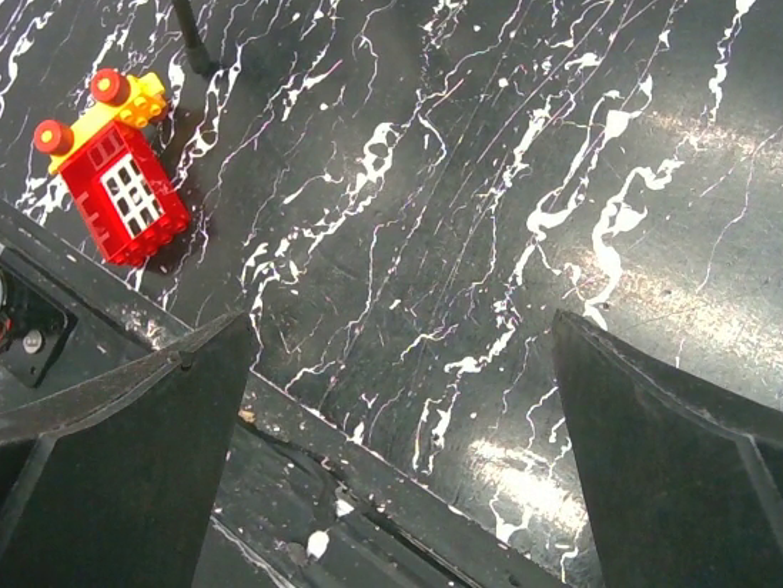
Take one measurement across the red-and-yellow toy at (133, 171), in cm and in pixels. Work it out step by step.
Physical span ≈ 12.3 cm
Endpoints: (92, 105), (173, 235)
Apparent span = √((173 - 92)² + (235 - 105)²) = 153 px
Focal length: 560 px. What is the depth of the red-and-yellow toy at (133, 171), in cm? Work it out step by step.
Depth = focal length · physical span / apparent span = 560 · 12.3 / 153 = 45.0 cm
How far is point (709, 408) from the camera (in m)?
0.08
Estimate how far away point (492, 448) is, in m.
0.33
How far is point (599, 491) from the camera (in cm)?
11.3
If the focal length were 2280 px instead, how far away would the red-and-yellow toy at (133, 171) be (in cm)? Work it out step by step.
Depth = focal length · physical span / apparent span = 2280 · 12.3 / 153 = 183.3 cm
